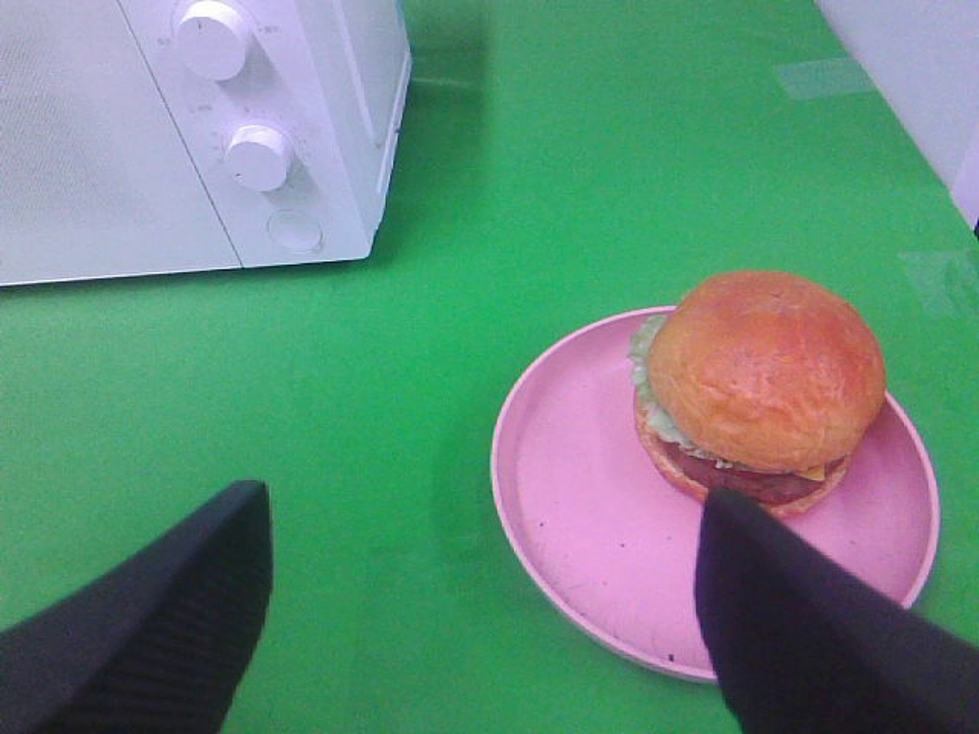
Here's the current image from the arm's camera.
Prompt: How far am I from the round burger located at (x=761, y=390), measured at the fingertips in m?
Response: ~0.224 m

Prompt: Check whether the shallow pink round plate located at (x=574, y=506) lies right of the TCP. (Y/N)
Response: Y

Prompt: How far forward must the end effector still travel before its fingertips draw even with the shallow pink round plate located at (x=574, y=506) in m?
Response: ~0.240 m

